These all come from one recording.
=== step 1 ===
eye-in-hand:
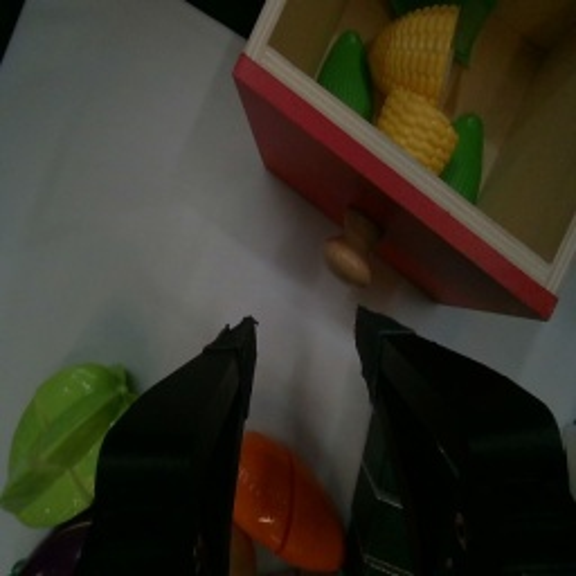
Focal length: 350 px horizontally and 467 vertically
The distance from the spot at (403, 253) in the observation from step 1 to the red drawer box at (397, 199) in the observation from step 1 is five centimetres.
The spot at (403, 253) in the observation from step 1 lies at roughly fifteen centimetres from the camera.
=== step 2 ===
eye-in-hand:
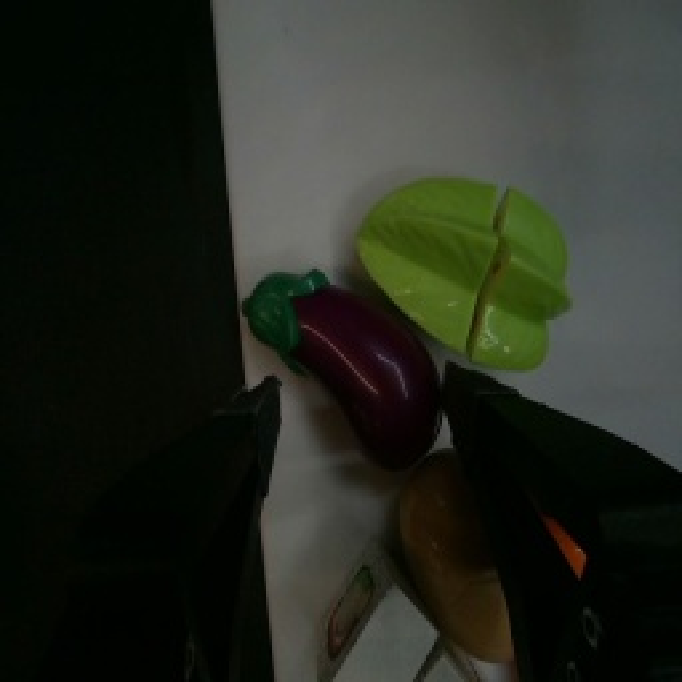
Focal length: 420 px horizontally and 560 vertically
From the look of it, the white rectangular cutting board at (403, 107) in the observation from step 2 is eighteen centimetres from the camera.
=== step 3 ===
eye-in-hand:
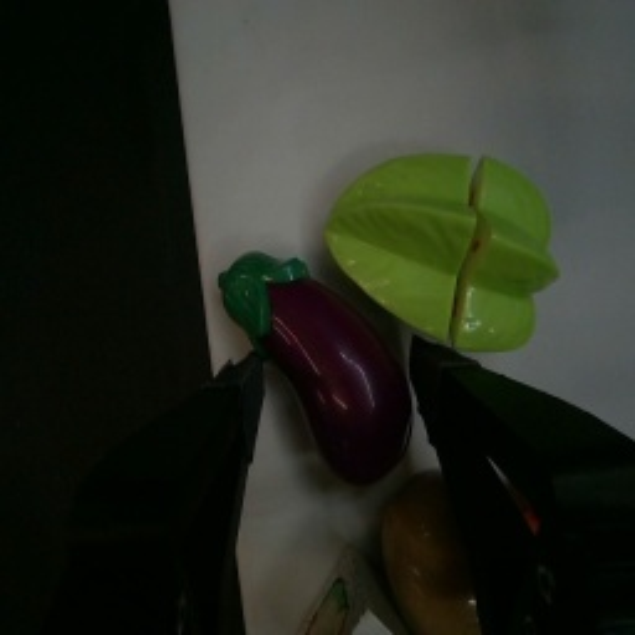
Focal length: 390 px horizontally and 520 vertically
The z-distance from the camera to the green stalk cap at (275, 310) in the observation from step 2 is fourteen centimetres.
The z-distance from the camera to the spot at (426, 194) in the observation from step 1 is eleven centimetres.
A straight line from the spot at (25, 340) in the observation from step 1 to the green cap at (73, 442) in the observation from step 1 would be seven centimetres long.
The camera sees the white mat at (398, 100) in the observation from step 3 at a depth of sixteen centimetres.
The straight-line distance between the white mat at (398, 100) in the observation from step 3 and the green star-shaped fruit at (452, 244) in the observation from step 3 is six centimetres.
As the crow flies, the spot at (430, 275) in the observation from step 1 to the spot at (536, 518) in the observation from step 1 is nine centimetres.
